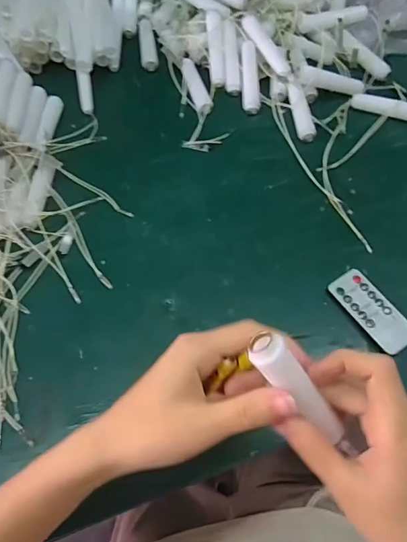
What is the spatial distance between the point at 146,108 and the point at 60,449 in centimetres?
42.9

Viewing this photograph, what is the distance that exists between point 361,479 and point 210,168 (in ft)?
1.167

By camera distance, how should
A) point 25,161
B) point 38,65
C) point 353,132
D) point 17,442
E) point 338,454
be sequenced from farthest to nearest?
1. point 38,65
2. point 353,132
3. point 25,161
4. point 17,442
5. point 338,454

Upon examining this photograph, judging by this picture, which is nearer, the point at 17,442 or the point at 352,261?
the point at 17,442

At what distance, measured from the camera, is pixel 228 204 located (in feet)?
1.478

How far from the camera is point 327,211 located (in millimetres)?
441

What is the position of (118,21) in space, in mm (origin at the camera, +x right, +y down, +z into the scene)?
(-115, -340, 577)

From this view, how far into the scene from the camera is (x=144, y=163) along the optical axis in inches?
19.00

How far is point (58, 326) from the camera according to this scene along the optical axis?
0.389m

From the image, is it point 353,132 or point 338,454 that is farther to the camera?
point 353,132

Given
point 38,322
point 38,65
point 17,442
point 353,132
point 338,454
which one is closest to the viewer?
point 338,454

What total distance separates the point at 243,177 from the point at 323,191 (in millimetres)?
89

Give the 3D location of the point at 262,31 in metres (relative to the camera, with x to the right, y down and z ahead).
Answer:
(0.073, -0.298, 0.520)

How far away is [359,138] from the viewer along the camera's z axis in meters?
0.484

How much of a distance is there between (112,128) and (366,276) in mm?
348

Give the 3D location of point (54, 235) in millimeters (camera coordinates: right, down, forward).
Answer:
(-154, -36, 432)

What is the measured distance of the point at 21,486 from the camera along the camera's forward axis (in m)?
0.234

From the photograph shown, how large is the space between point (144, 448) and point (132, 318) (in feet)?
0.590

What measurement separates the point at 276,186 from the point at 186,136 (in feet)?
0.416

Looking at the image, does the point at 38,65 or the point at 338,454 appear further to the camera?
the point at 38,65

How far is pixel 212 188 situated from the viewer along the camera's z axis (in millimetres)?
461

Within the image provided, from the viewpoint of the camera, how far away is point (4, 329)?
38.7 centimetres

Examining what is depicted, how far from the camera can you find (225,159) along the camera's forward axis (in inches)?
18.84
